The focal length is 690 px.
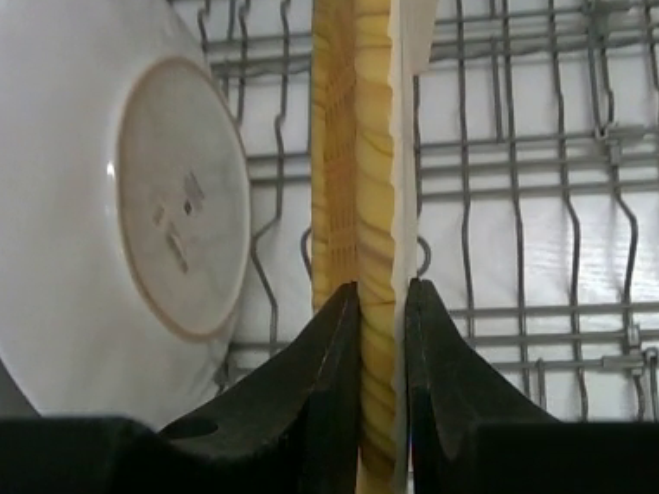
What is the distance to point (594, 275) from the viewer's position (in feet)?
1.21

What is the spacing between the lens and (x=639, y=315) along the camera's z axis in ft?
1.17

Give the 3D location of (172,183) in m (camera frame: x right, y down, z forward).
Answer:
(-0.067, -0.027, 0.302)

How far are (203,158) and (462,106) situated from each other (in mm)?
162

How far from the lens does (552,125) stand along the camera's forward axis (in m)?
0.39

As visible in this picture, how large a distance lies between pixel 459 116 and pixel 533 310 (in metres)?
0.12

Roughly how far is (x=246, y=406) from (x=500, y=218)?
1.068 feet

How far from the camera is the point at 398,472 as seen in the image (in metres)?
0.13

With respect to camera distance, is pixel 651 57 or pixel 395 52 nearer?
pixel 395 52

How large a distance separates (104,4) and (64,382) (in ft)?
0.48

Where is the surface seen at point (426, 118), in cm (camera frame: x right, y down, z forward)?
(5.9, -7.9, 41.2)

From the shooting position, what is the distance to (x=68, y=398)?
9.99 inches

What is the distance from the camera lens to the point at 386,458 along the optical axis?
0.13 m

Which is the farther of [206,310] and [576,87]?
[576,87]

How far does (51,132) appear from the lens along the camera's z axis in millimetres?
242

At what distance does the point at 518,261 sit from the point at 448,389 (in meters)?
0.31

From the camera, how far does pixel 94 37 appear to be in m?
0.27

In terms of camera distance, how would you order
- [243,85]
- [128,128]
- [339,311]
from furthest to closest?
[243,85]
[128,128]
[339,311]

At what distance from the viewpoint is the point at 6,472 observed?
0.04 meters

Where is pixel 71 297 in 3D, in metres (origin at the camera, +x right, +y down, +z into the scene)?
(-0.087, 0.017, 0.247)

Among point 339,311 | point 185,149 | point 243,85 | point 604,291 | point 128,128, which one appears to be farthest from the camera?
point 243,85

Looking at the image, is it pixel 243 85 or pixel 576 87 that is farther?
pixel 243 85

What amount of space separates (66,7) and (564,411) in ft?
0.99
